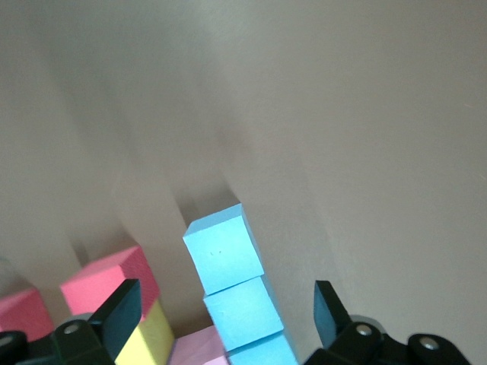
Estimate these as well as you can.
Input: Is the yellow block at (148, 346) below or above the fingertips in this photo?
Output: The yellow block at (148, 346) appears below the fingertips in the photo.
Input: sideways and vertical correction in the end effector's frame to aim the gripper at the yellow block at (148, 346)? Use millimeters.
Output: The alignment correction needed for the yellow block at (148, 346) in the tool frame is 84 mm to the left and 102 mm down.
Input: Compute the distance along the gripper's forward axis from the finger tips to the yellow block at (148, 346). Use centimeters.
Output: The yellow block at (148, 346): 10.8 cm.
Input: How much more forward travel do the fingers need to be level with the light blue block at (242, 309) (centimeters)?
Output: Approximately 9.9 cm.
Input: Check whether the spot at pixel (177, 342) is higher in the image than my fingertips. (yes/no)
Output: No.
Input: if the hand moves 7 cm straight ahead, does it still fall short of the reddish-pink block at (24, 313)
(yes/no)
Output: yes
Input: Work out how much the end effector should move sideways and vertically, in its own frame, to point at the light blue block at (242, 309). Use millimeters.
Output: Move 7 mm to the right and 60 mm down.
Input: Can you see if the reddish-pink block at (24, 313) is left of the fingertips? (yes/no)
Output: yes
